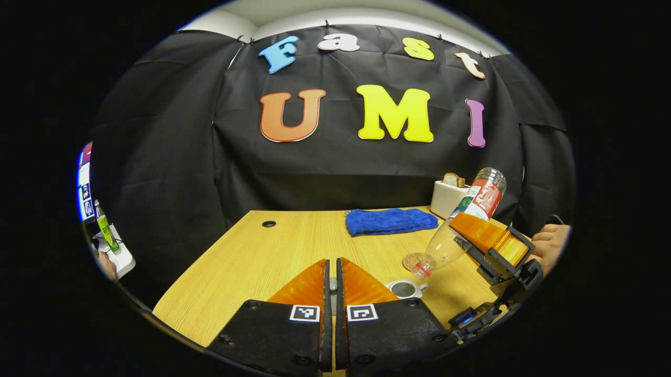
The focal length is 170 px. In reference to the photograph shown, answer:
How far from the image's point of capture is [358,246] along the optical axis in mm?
427

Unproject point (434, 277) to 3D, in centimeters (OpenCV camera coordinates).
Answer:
(22.0, 21.9, 26.7)

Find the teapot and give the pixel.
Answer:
(404, 289)

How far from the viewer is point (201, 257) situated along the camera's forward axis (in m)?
0.287

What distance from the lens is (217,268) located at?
268mm

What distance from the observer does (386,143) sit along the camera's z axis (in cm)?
63.4

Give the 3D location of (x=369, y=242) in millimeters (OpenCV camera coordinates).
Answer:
(101, 169, 447)

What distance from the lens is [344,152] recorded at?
0.647 meters

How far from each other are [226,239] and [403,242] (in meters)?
0.526

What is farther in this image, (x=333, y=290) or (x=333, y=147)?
(x=333, y=147)

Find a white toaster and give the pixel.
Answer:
[448, 196]

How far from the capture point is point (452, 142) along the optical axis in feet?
1.921

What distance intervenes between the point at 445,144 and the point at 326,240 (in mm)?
668

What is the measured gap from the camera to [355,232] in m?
0.474

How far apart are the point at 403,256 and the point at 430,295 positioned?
15.3 cm

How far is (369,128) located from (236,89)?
0.684 metres

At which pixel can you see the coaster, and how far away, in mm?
(414, 259), 345 mm

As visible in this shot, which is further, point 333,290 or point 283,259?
point 283,259

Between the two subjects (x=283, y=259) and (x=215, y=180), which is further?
(x=215, y=180)

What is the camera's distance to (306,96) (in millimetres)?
626
